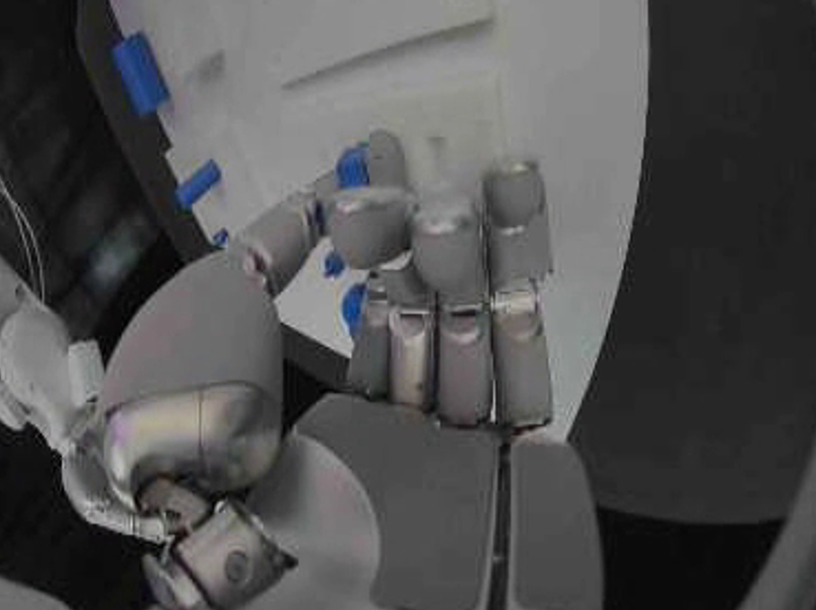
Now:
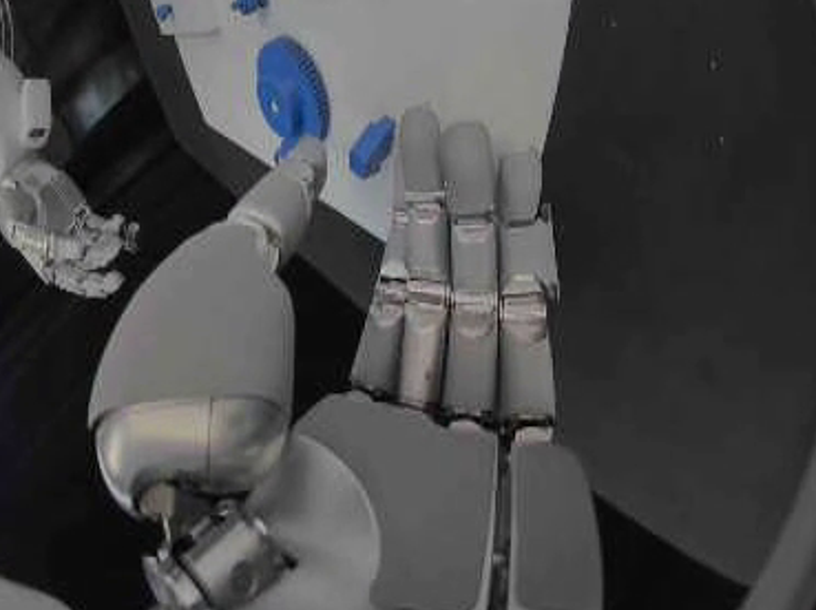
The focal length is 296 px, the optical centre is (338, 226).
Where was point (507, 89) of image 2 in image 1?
[571, 333]
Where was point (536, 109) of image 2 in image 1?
[590, 340]
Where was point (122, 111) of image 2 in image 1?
[143, 274]
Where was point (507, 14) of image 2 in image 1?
[573, 296]
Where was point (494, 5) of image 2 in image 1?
[564, 292]
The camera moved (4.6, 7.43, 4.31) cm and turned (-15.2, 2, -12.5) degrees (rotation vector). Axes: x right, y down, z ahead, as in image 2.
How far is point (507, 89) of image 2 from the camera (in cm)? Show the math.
Same point in image 1: (571, 333)
Lens distortion: too large to triangulate
Estimated depth ≈ 9.2 cm
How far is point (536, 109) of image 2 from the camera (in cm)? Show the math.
Same point in image 1: (590, 340)
Lens distortion: too large to triangulate
Estimated depth ≈ 8.8 cm
